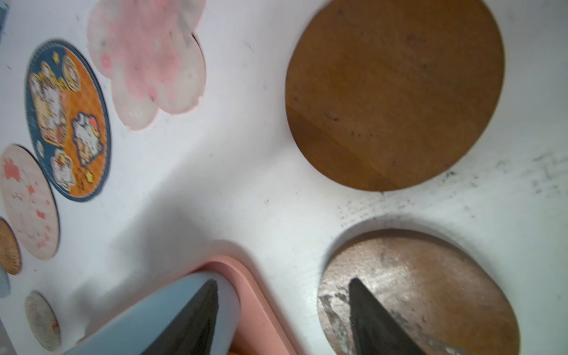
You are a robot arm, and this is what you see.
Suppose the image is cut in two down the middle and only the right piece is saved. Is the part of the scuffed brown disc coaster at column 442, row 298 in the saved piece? yes
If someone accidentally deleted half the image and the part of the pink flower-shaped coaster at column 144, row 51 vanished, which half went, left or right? left
